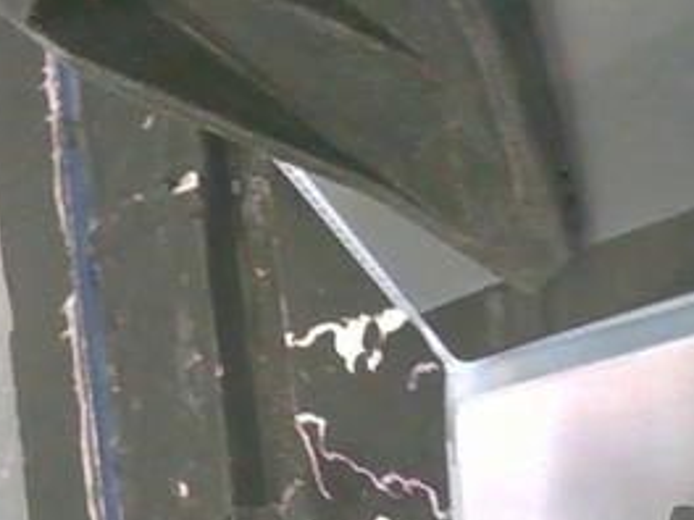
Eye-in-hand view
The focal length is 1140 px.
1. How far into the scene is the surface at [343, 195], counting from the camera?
~210 millimetres
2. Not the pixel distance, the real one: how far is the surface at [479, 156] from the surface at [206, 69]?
~39 millimetres
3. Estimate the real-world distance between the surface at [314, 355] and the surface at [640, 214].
~97 millimetres
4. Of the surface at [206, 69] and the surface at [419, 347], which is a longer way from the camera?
The surface at [419, 347]
